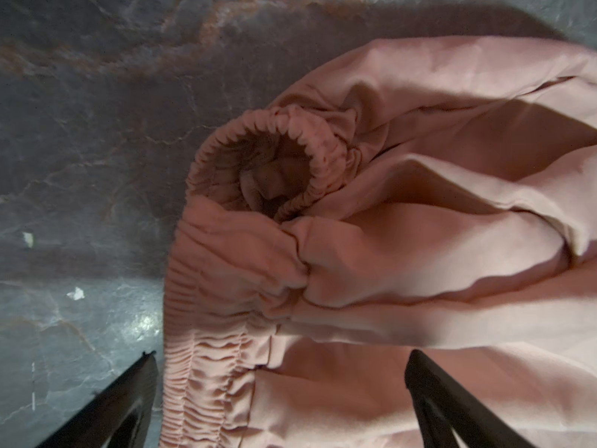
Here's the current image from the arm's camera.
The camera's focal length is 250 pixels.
- closer to camera: the point at [36, 264] or the point at [169, 289]?
- The point at [169, 289].
- I want to know how far the point at [41, 233] is from the point at [169, 289]. Roughly is fine.
- 75 millimeters.
- How far back from the lens is the point at [51, 147]? Roughly is fine.
- 95 millimeters.
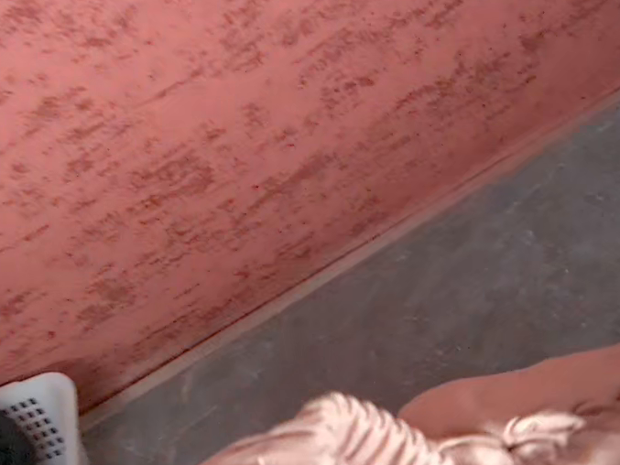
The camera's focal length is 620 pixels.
- closer to camera: the point at [16, 210] or the point at [110, 362]?
- The point at [16, 210].
- I want to know how far the point at [179, 178] is from the point at [212, 25]. Roughly is fine.
- 132 millimeters.
- How far back from the lens is the point at [212, 25]? Roughly is fine.
- 527 millimeters.
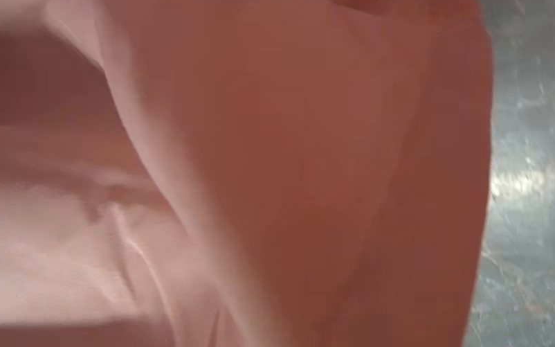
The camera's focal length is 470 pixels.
- I want to know how far the point at [156, 271] is from the point at [32, 278]. Roughly is fine.
- 48 millimeters.
- How far back from the lens is the point at [6, 16]? Roughly is fine.
- 286 millimeters.
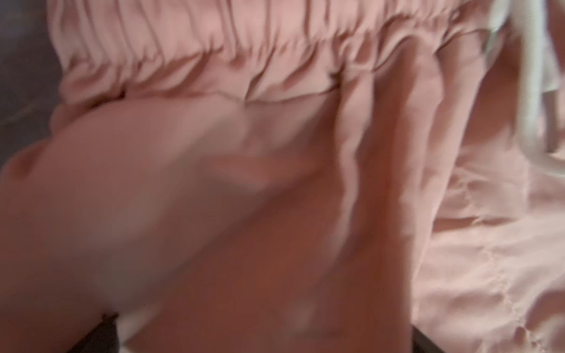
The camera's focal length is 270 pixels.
- I want to know how far the point at [547, 348] is from the point at [349, 34]. Roughly is fine.
- 151 millimeters.
- How far back from the lens is the point at [415, 349]? Roughly is fine.
- 84 millimeters.
